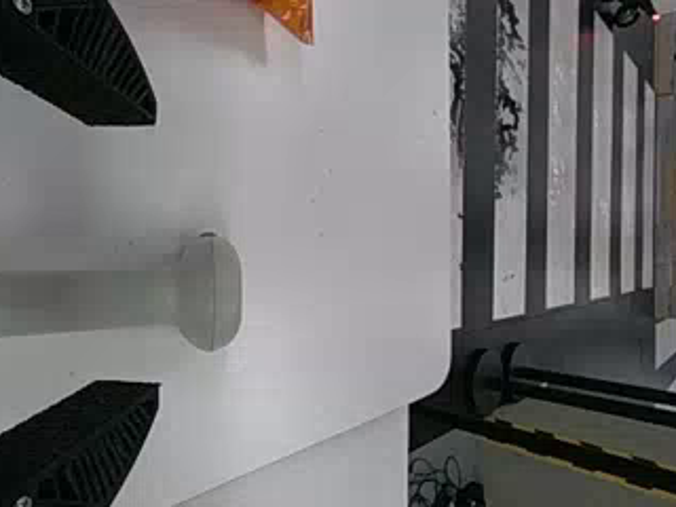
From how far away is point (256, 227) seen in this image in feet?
1.144

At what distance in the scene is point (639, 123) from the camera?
465.8 centimetres

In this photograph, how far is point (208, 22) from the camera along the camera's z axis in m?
0.316

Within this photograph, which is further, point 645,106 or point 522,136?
point 645,106

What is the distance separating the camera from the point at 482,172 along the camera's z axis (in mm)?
2230

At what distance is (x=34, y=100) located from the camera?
24.1 cm

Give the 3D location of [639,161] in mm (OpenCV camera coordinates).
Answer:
(3058, -936, 4678)

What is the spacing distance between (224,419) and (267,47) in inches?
11.15

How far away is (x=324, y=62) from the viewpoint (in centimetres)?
39.9

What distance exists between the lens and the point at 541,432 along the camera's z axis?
2.064 metres

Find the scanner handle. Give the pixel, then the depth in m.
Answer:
[77, 303], 0.257 m

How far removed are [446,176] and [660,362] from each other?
256.67 inches

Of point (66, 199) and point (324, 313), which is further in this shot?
point (324, 313)

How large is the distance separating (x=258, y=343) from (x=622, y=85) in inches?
193.24

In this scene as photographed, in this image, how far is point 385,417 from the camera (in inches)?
19.80

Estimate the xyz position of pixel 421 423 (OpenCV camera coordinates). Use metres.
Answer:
(0.337, 0.690, 1.864)

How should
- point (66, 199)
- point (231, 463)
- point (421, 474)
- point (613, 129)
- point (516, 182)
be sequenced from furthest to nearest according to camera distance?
point (613, 129) > point (516, 182) > point (421, 474) > point (231, 463) > point (66, 199)

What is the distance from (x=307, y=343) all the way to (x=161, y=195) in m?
0.171
